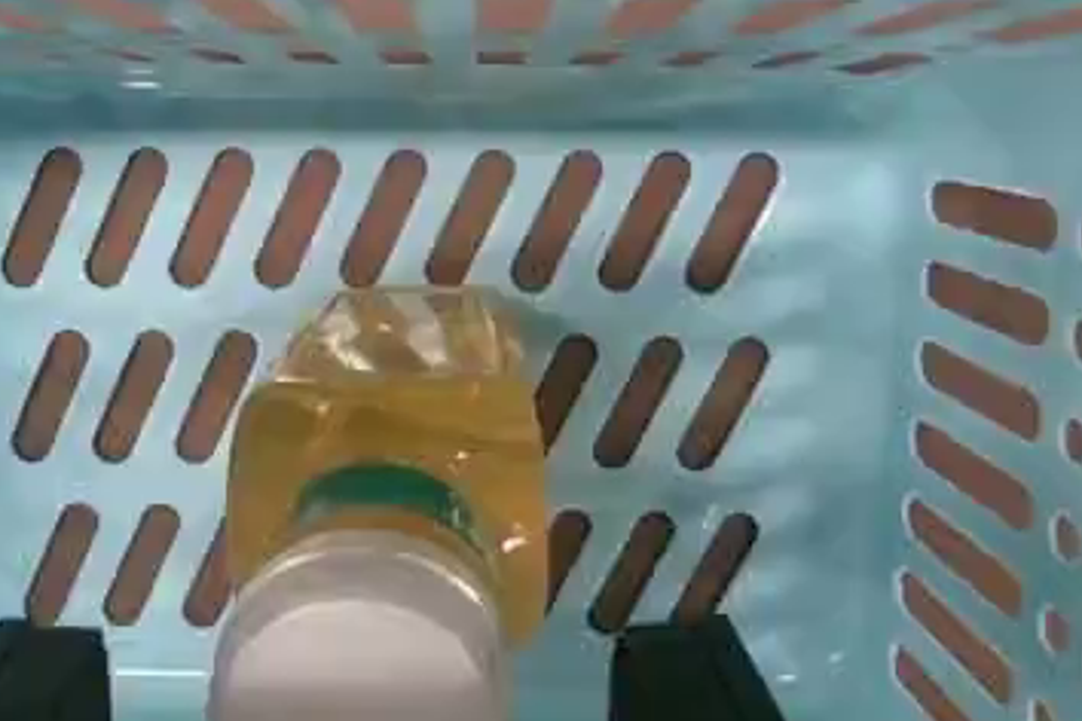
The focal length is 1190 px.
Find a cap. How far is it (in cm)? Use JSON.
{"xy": [362, 673], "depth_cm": 15.0}
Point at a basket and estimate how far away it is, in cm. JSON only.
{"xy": [912, 129], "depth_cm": 27.9}
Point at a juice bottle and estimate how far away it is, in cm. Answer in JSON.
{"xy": [383, 517], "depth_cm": 17.3}
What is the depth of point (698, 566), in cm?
31.5
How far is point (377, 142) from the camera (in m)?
0.297
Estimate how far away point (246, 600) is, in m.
0.158
